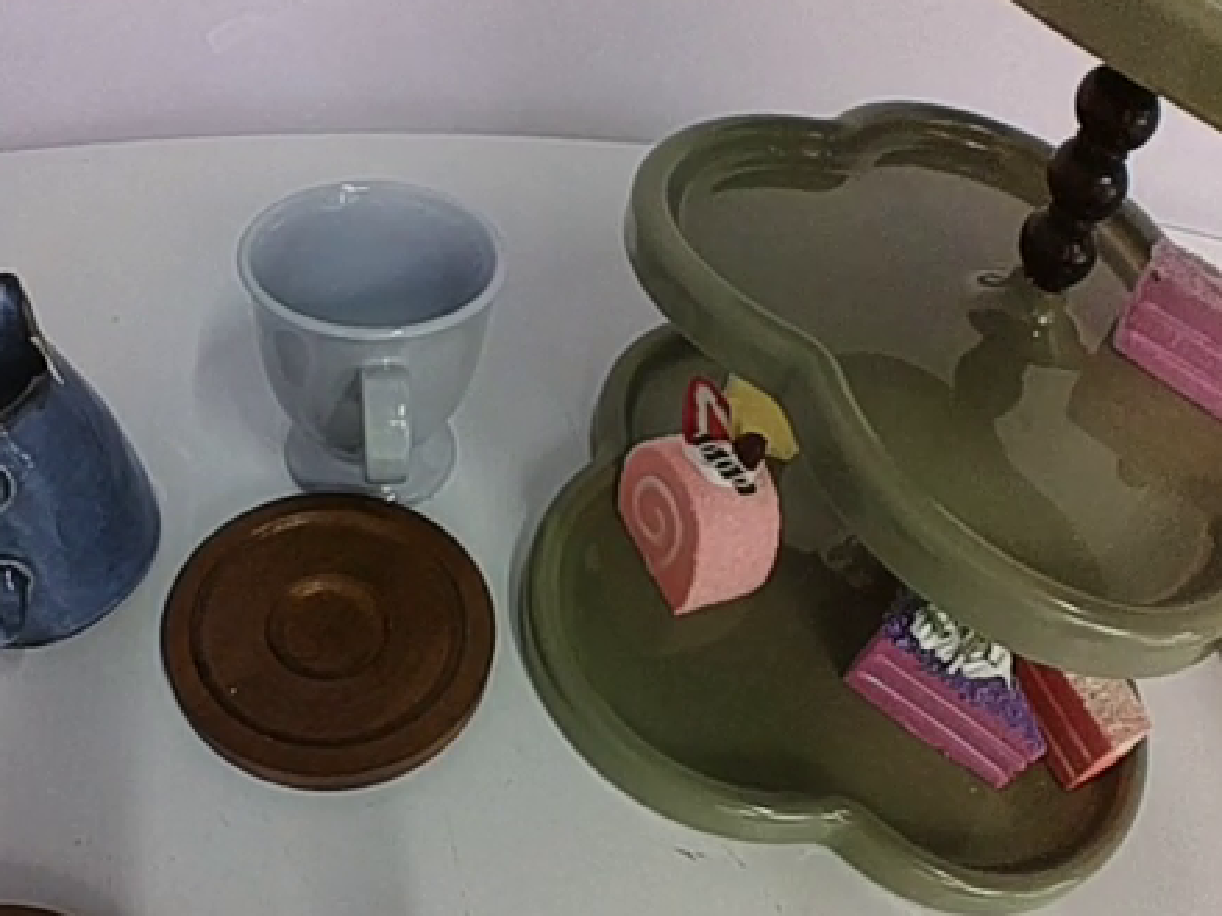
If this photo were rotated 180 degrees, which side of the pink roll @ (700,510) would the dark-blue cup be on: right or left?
right

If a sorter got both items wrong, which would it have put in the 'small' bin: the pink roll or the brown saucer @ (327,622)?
the brown saucer

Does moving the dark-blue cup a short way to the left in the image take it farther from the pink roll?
yes

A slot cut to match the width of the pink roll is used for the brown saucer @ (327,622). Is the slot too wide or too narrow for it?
too narrow

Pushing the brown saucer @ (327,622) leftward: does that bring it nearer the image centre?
no

